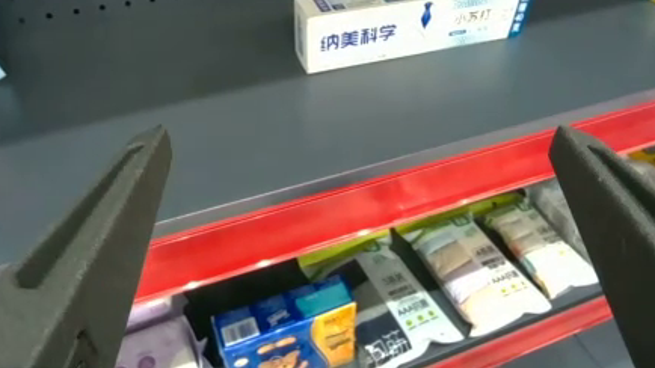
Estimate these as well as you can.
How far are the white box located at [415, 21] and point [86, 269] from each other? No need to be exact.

40cm

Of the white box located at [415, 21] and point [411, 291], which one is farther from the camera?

Point [411, 291]

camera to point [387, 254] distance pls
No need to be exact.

77cm

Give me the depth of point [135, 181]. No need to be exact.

10cm

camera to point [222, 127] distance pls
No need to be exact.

38cm

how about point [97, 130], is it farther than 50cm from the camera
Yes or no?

No

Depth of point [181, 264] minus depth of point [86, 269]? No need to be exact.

24cm

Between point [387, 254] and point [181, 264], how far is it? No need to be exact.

49cm

